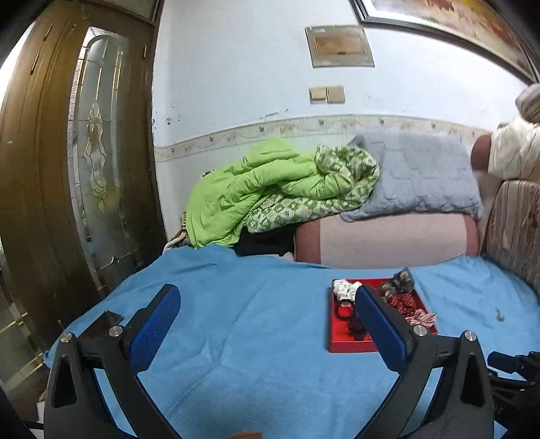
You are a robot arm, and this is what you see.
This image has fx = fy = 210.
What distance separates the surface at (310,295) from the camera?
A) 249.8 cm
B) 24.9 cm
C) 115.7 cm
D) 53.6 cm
D
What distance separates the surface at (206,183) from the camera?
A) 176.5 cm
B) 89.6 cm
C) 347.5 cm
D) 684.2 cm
B
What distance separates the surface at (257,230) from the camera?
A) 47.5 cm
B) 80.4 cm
B
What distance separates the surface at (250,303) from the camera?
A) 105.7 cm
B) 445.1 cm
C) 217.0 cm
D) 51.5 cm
D
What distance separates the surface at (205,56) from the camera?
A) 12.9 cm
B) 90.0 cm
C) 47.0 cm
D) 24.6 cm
B
